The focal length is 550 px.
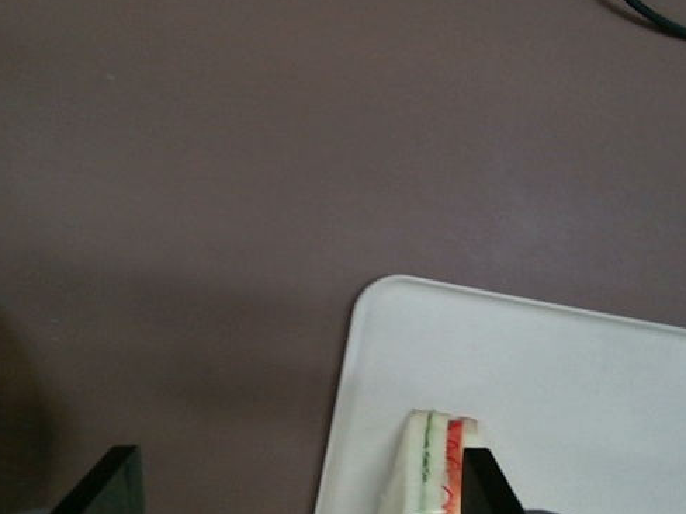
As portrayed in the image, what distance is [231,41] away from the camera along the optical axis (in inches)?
15.67

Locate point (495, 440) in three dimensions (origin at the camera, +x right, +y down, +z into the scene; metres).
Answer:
(0.112, 0.135, 0.393)

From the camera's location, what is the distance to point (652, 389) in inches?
15.31

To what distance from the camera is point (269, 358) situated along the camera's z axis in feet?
1.31

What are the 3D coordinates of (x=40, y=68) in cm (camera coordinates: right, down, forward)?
(-22.1, -13.7, 40.2)

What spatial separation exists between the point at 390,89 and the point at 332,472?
0.28 m

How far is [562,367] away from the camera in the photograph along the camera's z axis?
391 millimetres

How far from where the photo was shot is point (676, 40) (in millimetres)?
389

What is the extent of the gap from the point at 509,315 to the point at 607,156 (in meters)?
0.13

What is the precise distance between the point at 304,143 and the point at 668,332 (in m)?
0.30

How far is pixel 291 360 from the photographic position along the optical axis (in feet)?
1.30

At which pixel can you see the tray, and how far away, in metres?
(596, 399), 0.390 metres

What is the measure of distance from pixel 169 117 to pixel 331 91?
0.12 metres

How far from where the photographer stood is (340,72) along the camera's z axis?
0.40 metres

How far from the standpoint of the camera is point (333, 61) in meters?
0.40
